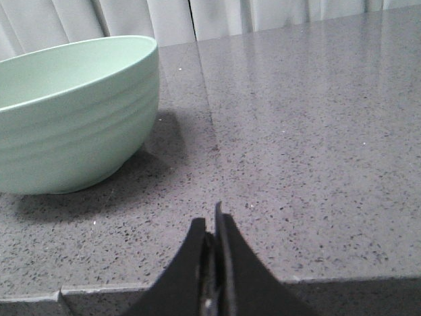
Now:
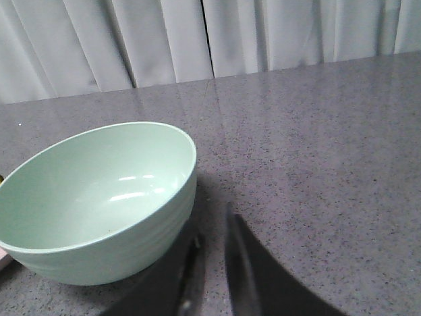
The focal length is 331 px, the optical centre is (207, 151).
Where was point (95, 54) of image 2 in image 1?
[70, 16]
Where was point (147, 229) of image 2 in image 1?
[89, 102]
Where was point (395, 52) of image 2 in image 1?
[384, 8]
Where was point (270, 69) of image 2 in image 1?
[255, 30]
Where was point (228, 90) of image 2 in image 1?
[210, 49]
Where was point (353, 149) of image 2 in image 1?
[341, 78]
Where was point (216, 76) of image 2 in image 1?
[199, 39]
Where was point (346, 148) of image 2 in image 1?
[334, 78]
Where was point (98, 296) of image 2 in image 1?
[42, 213]
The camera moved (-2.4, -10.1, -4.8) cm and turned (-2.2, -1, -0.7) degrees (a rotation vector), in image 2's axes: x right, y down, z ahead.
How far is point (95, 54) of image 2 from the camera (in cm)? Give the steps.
Same point in image 1: (70, 16)
Lens distortion: small
With the camera's turn undone = (70, 16) rotated by (2.2, 1, 0.7) degrees = (76, 0)
Shift in y = 0 - 54 = -54 px
Pixels from centre = 0 - 151 = -151 px
Depth = (focal length * move down - pixels from centre * move ahead) / shift = (331 * (-10.1) - (-151) * (-4.8)) / (-54) = (-3343.1 - 724.8) / (-54) = -4067.9 / (-54) = 75.3 cm
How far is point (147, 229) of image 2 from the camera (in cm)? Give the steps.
Same point in image 1: (89, 102)
Lens distortion: small
With the camera's turn undone = (89, 102) rotated by (2.2, 1, 0.7) degrees = (95, 88)
Shift in y = 88 - 229 = -141 px
Pixels from centre = 88 - 151 = -63 px
Depth = (focal length * move down - pixels from centre * move ahead) / shift = (331 * (-10.1) - (-63) * (-4.8)) / (-141) = (-3343.1 - 302.4) / (-141) = -3645.5 / (-141) = 25.9 cm
